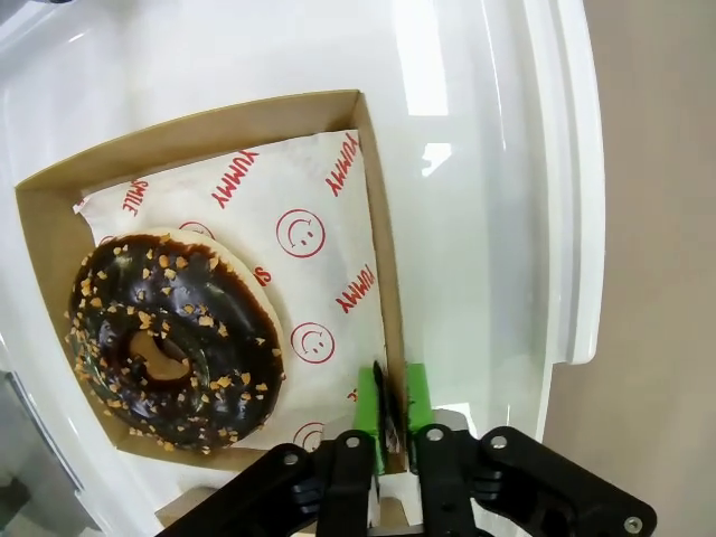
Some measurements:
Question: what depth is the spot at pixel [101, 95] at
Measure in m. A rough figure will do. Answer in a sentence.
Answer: Along the camera's viewing axis, the spot at pixel [101, 95] is 0.13m out.

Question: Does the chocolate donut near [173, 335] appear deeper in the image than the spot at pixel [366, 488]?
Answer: Yes.

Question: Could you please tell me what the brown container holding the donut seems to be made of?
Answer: Cardboard

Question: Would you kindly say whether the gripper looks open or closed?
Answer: Mostly closed

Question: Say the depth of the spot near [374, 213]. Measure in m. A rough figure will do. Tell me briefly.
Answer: The camera is separated from the spot near [374, 213] by 0.13m.

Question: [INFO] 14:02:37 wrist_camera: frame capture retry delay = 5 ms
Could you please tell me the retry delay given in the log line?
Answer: The retry delay in the log line is 5 ms.

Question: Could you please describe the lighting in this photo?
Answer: Bright, with glare on the white plastic

